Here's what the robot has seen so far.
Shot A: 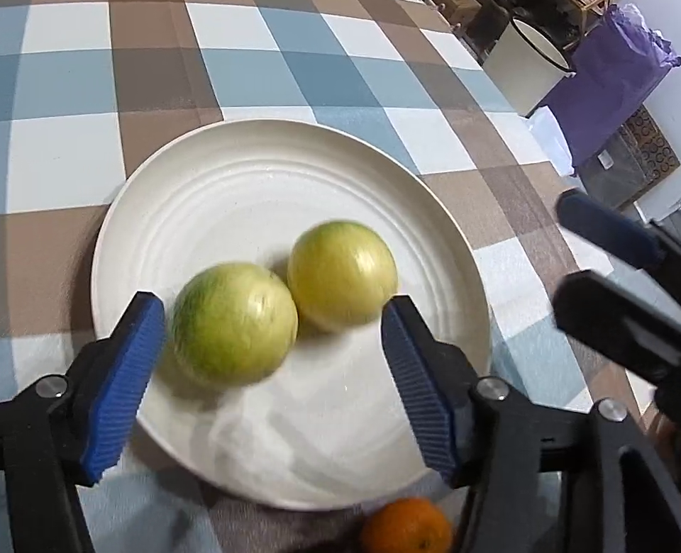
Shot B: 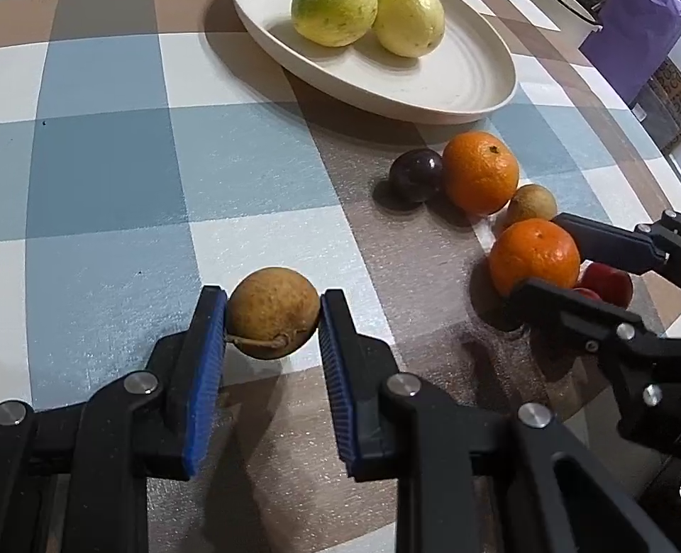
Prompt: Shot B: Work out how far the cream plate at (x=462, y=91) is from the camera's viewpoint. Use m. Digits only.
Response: 0.256

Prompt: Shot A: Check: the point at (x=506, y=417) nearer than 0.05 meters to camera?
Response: No

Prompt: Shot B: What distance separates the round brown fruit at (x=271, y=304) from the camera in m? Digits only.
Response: 0.112

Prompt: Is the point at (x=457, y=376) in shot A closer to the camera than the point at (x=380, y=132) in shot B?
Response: Yes

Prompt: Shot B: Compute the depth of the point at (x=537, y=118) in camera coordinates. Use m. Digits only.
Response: 0.284

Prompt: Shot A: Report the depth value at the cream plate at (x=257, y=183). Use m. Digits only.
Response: 0.224

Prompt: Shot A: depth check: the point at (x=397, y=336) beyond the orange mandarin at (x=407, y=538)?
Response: No

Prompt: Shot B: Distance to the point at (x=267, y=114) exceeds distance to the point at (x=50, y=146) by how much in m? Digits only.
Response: 0.048

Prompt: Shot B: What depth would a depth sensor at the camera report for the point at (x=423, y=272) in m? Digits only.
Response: 0.186

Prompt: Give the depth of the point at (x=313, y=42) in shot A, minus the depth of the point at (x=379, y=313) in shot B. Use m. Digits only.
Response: 0.153

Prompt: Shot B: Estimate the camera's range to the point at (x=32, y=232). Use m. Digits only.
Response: 0.133

